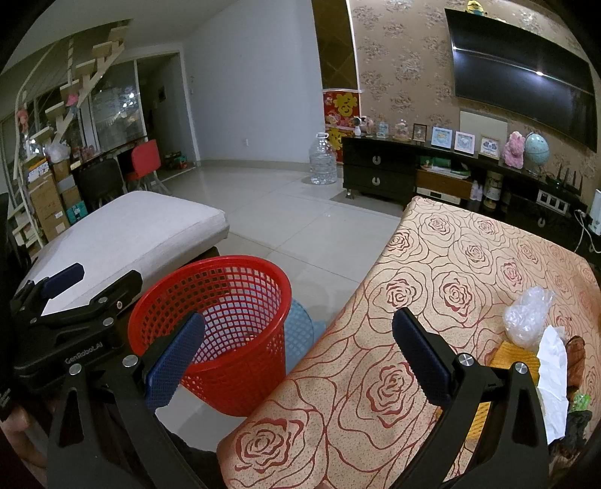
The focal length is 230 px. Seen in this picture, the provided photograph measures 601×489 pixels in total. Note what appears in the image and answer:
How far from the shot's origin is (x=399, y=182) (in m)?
1.301

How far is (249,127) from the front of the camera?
2391mm

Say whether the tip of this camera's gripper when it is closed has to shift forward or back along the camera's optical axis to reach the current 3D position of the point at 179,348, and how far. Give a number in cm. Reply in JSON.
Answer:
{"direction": "back", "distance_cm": 4.7}

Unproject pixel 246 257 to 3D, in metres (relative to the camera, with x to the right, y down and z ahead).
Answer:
(-0.075, 0.014, 0.333)

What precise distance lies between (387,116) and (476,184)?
83.1 cm

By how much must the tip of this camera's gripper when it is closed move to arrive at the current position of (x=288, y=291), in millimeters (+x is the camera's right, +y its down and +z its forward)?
(-12, 11, 122)

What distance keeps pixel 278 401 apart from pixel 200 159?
3.835 m

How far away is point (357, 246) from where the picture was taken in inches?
43.91

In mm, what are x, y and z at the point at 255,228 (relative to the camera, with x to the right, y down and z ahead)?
(-260, -119, 1380)

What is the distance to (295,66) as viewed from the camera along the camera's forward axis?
1.655 meters

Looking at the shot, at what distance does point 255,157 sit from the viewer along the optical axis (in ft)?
8.431

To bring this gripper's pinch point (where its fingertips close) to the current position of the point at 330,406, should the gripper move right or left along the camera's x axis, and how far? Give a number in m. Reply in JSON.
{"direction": "right", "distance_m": 0.032}

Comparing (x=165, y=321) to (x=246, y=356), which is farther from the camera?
(x=165, y=321)

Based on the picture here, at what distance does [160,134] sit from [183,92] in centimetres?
137.9

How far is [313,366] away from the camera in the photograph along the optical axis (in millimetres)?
239

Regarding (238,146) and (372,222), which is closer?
(372,222)

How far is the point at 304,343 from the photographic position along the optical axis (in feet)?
1.305

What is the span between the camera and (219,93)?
236.3 cm

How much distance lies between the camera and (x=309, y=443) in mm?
164

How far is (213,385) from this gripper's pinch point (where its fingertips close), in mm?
146

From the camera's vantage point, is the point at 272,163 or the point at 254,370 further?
the point at 272,163

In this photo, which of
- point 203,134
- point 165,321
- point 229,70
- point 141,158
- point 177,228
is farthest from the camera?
point 203,134

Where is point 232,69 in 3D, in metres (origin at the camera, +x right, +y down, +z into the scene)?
(-0.778, -2.105, 2.052)

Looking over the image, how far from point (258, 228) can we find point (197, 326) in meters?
1.286

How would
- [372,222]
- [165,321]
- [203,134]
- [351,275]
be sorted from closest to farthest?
[165,321], [351,275], [372,222], [203,134]

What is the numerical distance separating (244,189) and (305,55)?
1380 mm

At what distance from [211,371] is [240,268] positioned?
185 mm
